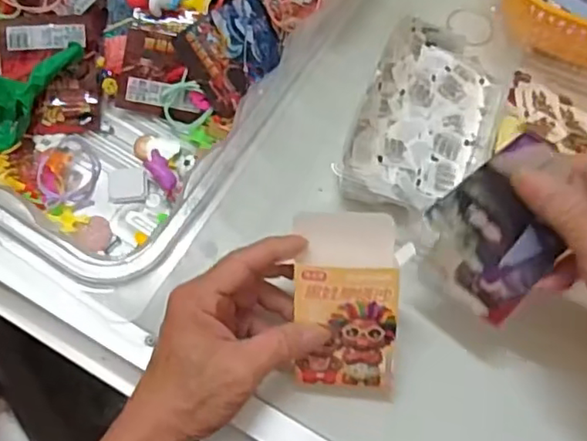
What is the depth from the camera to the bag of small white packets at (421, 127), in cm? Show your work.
Edge pixels: (449, 29), (383, 206)
Real size across the view ≈ 15.5 cm
Size in pixels = sqrt((449 - 383)^2 + (206 - 29)^2) = 189 px
Focal length ≈ 610 px
Distance = focal length * real size / size in pixels = 610 * 15.5 / 189 = 50.0 cm
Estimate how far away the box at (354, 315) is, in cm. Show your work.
Edge pixels: (346, 212), (346, 390)
Real size across the view ≈ 11.7 cm
Size in pixels = 390 - 212 = 178 px
Distance = focal length * real size / size in pixels = 610 * 11.7 / 178 = 40.1 cm
